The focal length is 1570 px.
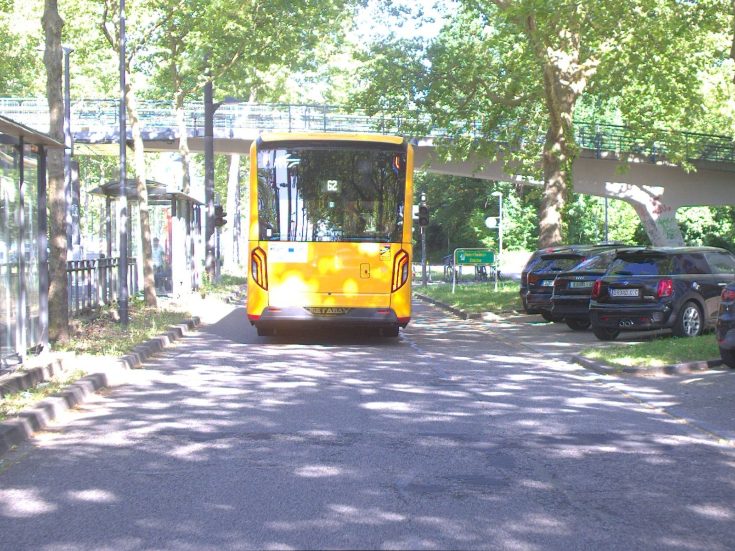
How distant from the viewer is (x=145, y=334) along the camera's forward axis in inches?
970

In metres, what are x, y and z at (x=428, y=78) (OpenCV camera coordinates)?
(1.76, -5.66, 45.47)

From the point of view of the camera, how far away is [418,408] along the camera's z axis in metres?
15.4

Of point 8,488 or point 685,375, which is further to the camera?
point 685,375

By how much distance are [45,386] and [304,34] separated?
2973 centimetres

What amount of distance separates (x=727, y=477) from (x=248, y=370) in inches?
383

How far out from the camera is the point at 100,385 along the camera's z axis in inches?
621

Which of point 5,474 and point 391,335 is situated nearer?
point 5,474

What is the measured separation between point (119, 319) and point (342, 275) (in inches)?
230

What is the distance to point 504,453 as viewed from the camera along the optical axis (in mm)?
11951

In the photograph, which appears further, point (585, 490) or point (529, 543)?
point (585, 490)

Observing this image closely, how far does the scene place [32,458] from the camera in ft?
37.1

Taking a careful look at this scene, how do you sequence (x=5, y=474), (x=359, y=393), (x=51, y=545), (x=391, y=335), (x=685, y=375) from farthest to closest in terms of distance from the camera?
(x=391, y=335), (x=685, y=375), (x=359, y=393), (x=5, y=474), (x=51, y=545)

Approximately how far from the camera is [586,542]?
839 cm

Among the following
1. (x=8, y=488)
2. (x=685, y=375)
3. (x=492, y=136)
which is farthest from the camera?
(x=492, y=136)

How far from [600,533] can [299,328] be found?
16302 millimetres

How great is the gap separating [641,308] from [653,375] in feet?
19.1

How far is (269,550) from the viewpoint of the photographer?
8029mm

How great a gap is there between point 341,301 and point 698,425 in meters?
10.1

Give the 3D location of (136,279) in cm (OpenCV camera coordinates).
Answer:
(-468, 8, 3175)

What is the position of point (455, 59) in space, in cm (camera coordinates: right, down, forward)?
(240, -585, 4286)

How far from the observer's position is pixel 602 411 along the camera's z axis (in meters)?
15.1

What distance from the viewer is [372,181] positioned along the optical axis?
76.9 ft
